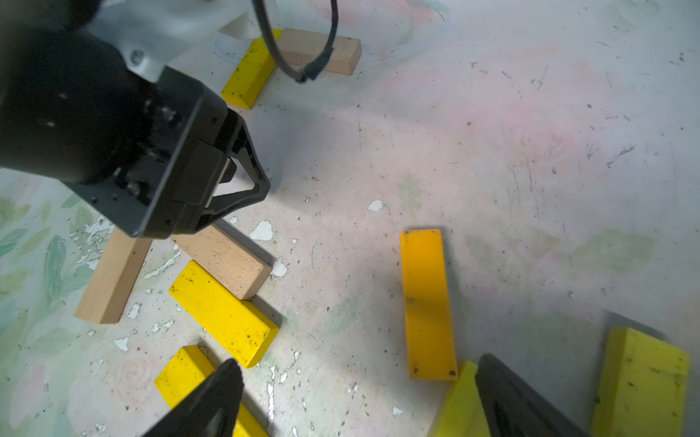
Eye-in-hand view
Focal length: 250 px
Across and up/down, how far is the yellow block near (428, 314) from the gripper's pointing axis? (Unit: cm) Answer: Right by 5 centimeters, then down by 3 centimeters.
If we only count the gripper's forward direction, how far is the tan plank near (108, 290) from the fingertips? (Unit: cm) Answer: 10 centimeters.
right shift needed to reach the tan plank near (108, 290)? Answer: No.
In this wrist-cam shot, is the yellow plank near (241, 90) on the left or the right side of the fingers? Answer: Left.
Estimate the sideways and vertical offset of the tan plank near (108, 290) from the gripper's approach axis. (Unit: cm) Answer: Left by 21 centimeters, then down by 5 centimeters.
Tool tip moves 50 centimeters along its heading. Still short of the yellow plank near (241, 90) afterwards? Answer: No.
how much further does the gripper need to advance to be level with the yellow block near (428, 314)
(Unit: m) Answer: 0.06 meters.
